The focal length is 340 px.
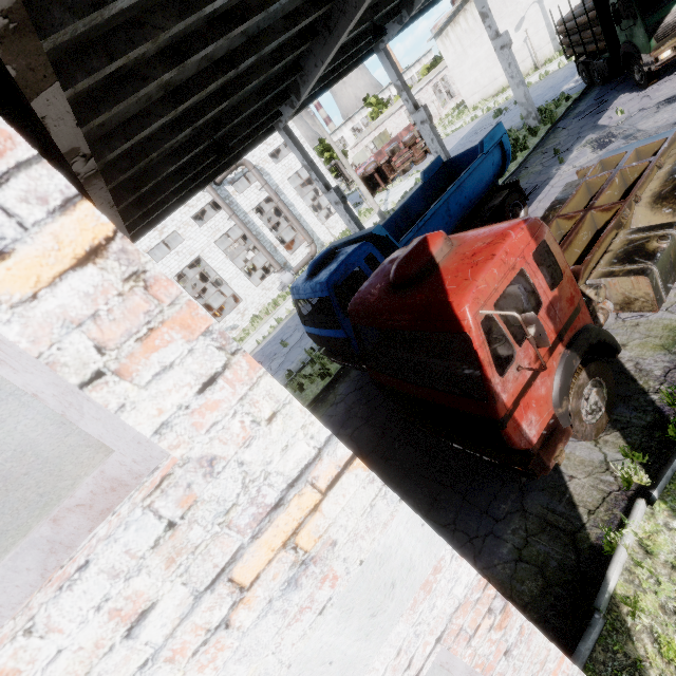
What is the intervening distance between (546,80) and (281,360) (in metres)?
28.4

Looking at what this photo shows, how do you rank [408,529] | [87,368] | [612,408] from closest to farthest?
[87,368], [408,529], [612,408]

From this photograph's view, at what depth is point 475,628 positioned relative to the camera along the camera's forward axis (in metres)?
1.41

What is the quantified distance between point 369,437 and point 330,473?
8.21 metres

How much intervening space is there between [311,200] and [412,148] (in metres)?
11.8

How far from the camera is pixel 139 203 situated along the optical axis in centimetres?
922

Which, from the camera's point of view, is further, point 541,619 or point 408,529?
point 541,619

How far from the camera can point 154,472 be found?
886 mm

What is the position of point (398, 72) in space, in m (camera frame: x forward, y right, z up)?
(14.48, 2.60, 11.38)

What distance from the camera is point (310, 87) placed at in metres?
10.2

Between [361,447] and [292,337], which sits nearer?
[361,447]

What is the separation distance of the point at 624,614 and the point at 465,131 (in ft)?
118

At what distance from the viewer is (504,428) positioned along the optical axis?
4.12m

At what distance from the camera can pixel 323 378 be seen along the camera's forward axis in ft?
42.4

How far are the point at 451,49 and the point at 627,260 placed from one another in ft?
131

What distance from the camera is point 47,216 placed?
2.23 ft

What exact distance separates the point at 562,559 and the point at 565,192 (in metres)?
8.32

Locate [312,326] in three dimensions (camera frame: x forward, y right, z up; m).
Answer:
(10.31, -0.79, 0.34)

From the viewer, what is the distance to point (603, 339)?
4.92 metres

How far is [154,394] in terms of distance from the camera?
79 cm

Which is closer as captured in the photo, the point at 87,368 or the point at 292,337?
the point at 87,368

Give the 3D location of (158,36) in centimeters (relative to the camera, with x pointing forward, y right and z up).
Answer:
(434, -230, 387)

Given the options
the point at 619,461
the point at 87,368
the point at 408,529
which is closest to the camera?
the point at 87,368
